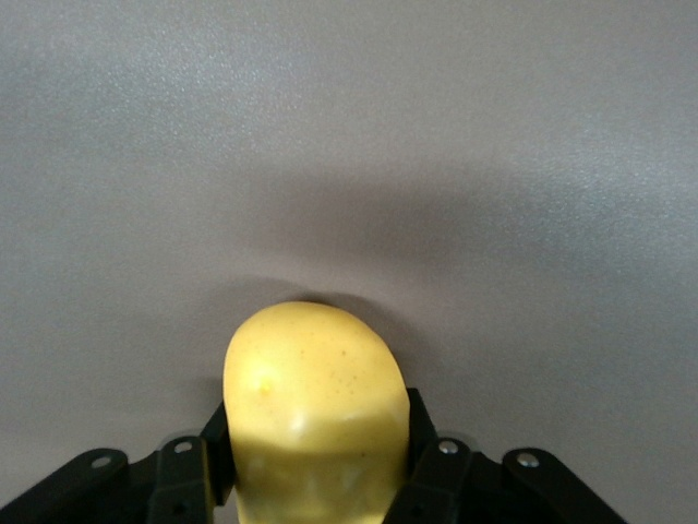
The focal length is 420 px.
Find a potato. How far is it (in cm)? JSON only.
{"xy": [316, 401], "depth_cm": 11.3}
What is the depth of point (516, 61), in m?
0.127
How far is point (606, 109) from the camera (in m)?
0.130
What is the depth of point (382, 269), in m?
0.143
